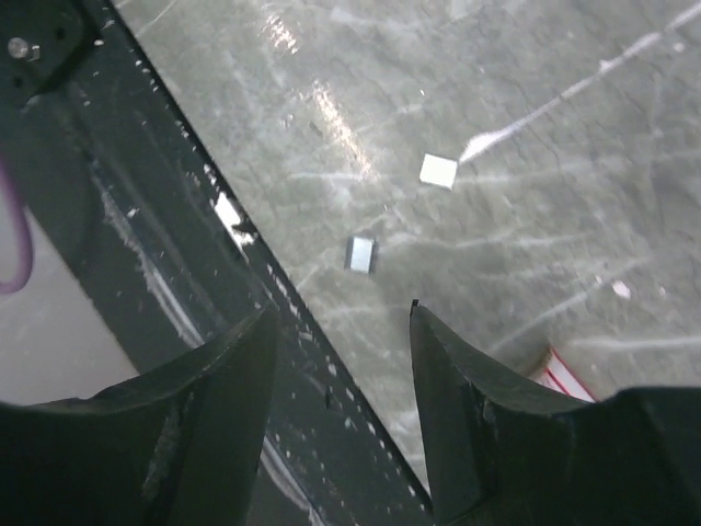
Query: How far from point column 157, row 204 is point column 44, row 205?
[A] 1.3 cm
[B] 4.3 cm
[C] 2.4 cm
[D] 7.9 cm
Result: [D] 7.9 cm
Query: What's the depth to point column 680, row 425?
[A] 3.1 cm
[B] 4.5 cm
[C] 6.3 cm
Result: [A] 3.1 cm
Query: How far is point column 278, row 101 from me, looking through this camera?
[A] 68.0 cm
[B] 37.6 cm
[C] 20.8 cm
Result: [C] 20.8 cm
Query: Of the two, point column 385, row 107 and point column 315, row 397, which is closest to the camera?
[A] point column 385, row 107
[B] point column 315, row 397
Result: [A] point column 385, row 107
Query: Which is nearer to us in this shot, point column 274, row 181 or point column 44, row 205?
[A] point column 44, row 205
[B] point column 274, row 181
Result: [B] point column 274, row 181
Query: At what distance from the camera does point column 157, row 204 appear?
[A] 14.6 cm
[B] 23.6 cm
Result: [B] 23.6 cm
